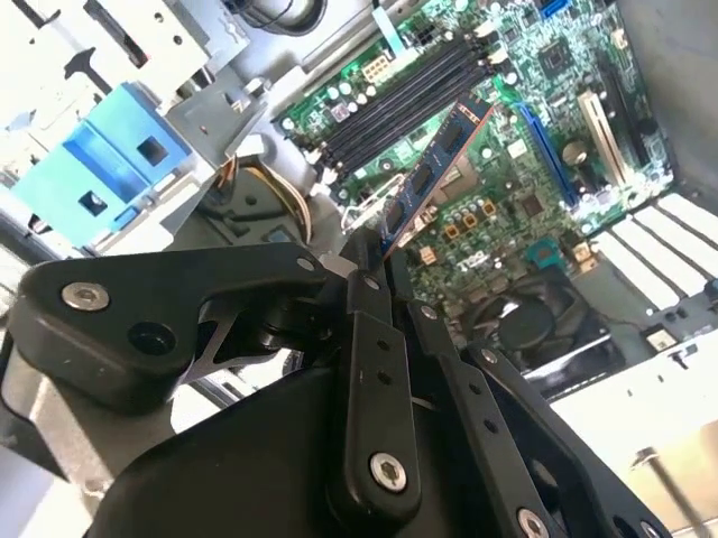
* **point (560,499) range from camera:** 8.6 cm
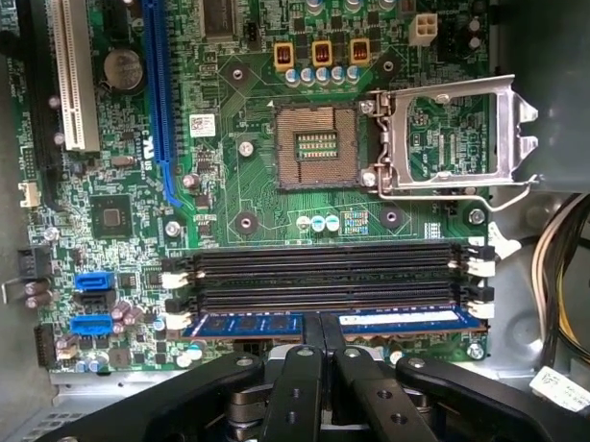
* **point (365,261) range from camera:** 19.4 cm
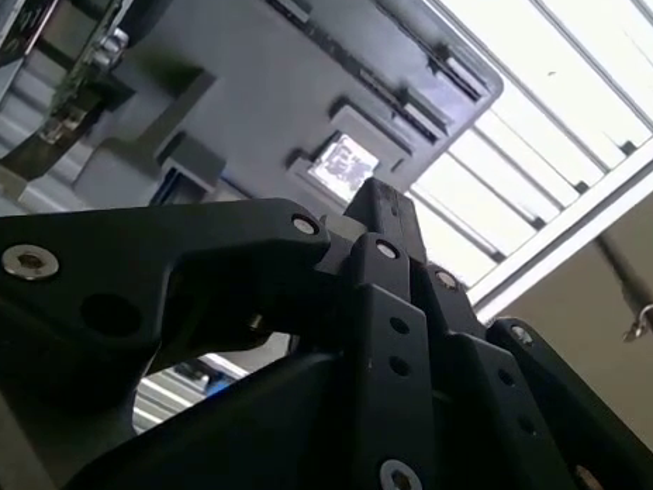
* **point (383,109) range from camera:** 35.0 cm
